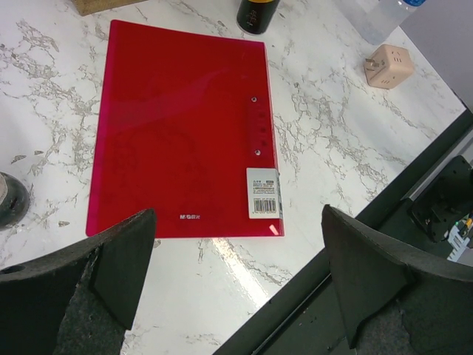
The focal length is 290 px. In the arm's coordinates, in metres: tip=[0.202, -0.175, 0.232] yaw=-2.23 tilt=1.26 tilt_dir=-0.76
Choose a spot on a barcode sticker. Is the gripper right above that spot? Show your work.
Barcode sticker: pixel (264, 205)
Going straight down, the gripper lands at: (185, 258)
Offset right in the image ≈ 0.100 m
Offset up in the image ≈ 0.071 m
Image right, in the arm's axes = (cos(yaw), sin(yaw)) = (cos(-2.23), sin(-2.23)) = (-0.612, -0.790)
Image up, in the arm's axes = (-sin(yaw), cos(yaw)) = (0.790, -0.612)
Move = offset right × image right + offset up × image up = 0.100 × (-0.612, -0.790) + 0.071 × (0.790, -0.612) = (-0.005, -0.122) m
Goal = tip + move = (0.202, -0.175) + (-0.005, -0.122) = (0.197, -0.297) m
Distance to move = √((-0.005)² + (-0.122)²) = 0.122 m
Lined up (within 0.02 m)? 0.122 ≥ 0.02, so no
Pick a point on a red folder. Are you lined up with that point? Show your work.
Red folder: pixel (186, 118)
Going straight down, the gripper lands at: (185, 258)
Offset right in the image ≈ -0.011 m
Offset up in the image ≈ 0.187 m
Image right, in the arm's axes = (cos(yaw), sin(yaw)) = (cos(-2.23), sin(-2.23)) = (-0.612, -0.790)
Image up, in the arm's axes = (-sin(yaw), cos(yaw)) = (0.790, -0.612)
Move = offset right × image right + offset up × image up = -0.011 × (-0.612, -0.790) + 0.187 × (0.790, -0.612) = (0.154, -0.106) m
Goal = tip + move = (0.202, -0.175) + (0.154, -0.106) = (0.356, -0.281) m
Distance to move = √(0.154² + (-0.106)²) = 0.187 m
Lined up (within 0.02 m)? 0.187 ≥ 0.02, so no
